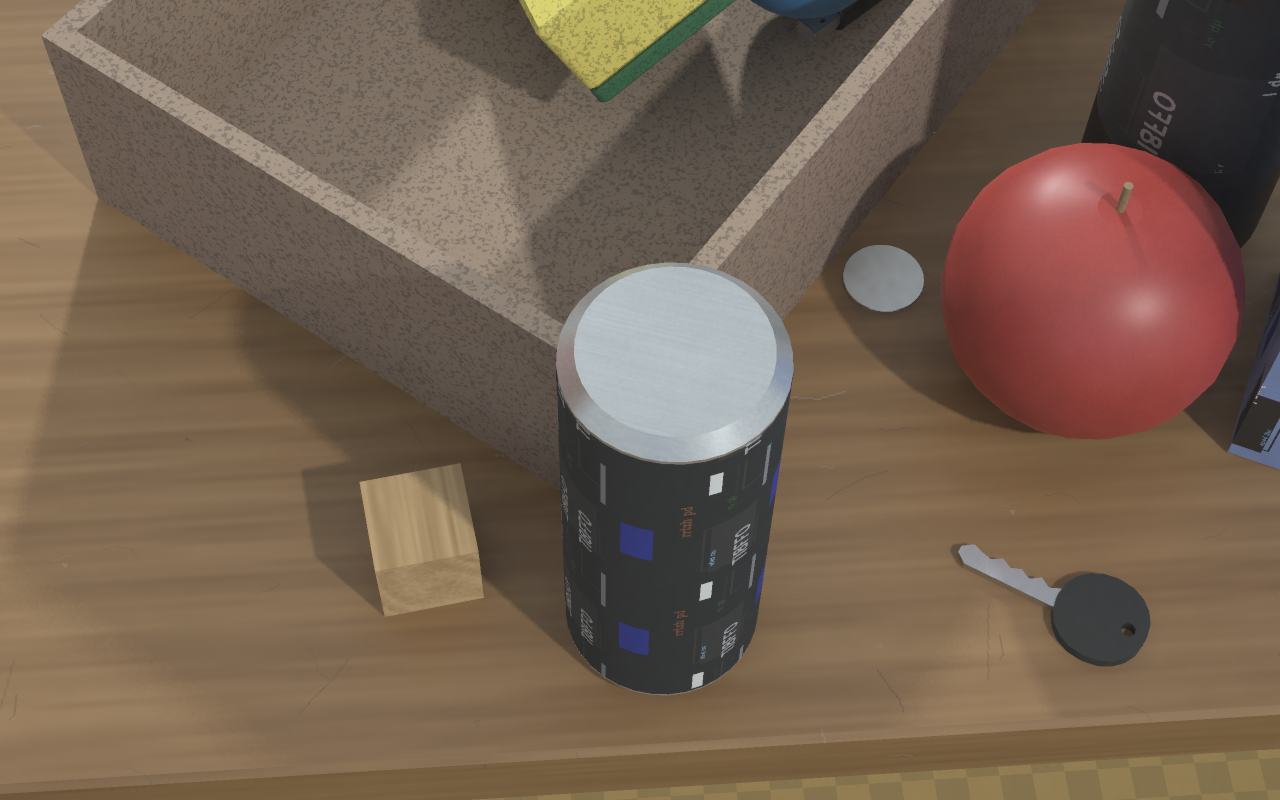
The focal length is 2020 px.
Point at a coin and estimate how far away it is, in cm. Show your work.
Position in the image: (883, 279)
Endpoints: (842, 280), (924, 280)
Span in the image = 924 − 842 = 82 px
Physical span ≈ 2.5 cm
Distance = focal length × physical span / span in the image = 2020 × 2.5 / 82 = 61.6 cm
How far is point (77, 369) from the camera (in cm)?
60.0
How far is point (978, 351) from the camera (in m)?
0.556
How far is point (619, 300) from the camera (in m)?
0.453
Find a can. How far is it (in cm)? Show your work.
Position in the image: (668, 471)
Endpoints: (560, 478), (777, 478)
Span in the image = 777 − 560 = 217 px
Physical span ≈ 5.1 cm
Distance = focal length × physical span / span in the image = 2020 × 5.1 / 217 = 47.5 cm
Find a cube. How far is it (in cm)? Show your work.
Position in the image: (422, 539)
Endpoints: (409, 473), (435, 606)
Span in the image = √((435 − 409)² + (606 − 473)²) = 136 px
Physical span ≈ 3.8 cm
Distance = focal length × physical span / span in the image = 2020 × 3.8 / 136 = 56.4 cm
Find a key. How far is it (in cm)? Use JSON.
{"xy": [1077, 608], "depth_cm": 55.9}
